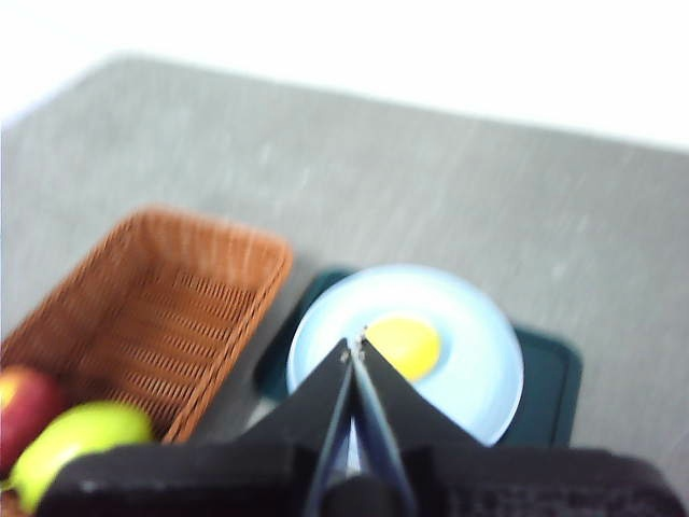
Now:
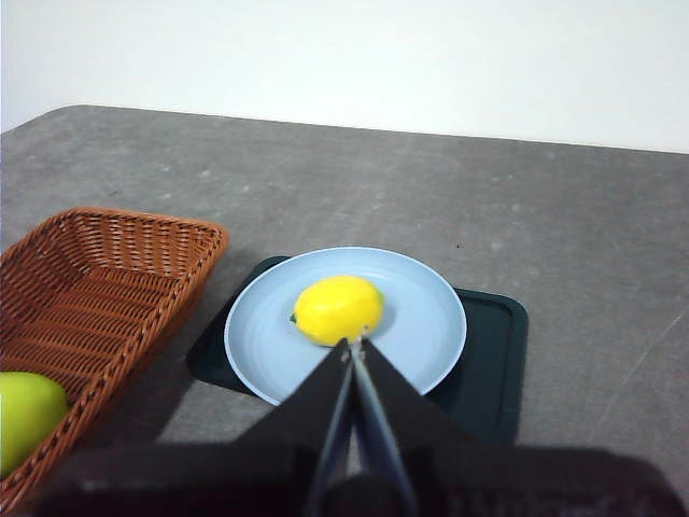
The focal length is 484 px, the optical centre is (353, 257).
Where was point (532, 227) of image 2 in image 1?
[598, 251]
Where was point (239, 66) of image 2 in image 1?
[300, 31]
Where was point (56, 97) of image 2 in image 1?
[112, 46]
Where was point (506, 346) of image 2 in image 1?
[559, 395]
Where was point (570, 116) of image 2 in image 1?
[654, 116]
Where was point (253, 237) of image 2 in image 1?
[313, 239]
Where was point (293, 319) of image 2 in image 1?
hidden
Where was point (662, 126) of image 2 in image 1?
out of view
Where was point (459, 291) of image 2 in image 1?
[516, 326]
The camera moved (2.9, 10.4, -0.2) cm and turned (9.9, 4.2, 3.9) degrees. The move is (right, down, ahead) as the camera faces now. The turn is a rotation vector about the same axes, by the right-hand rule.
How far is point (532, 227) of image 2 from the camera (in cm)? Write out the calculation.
Match in image 1: (598, 251)
Lens distortion: small
Corrected for the turn = (598, 251) rotated by (-9.9, -4.2, -3.9) degrees = (559, 319)
Disparity in y = 319 - 227 = 92 px
Pixels from centre = 319 - 257 = 62 px
Depth = (focal length * move down - pixels from centre * move ahead) / disparity = (484 * 10.4 - 62 * (-0.2)) / 92 = (5033.6 - (-12.4)) / 92 = 5046 / 92 = 54.8 cm
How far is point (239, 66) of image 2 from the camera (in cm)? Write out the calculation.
Match in image 1: (300, 31)
Lens distortion: small
Corrected for the turn = (300, 31) rotated by (-9.9, -4.2, -3.9) degrees = (256, 129)
Disparity in y = 129 - 66 = 63 px
Pixels from centre = 129 - 257 = -128 px
Depth = (focal length * move down - pixels from centre * move ahead) / disparity = (484 * 10.4 - (-128) * (-0.2)) / 63 = (5033.6 - 25.6) / 63 = 5008 / 63 = 79.5 cm
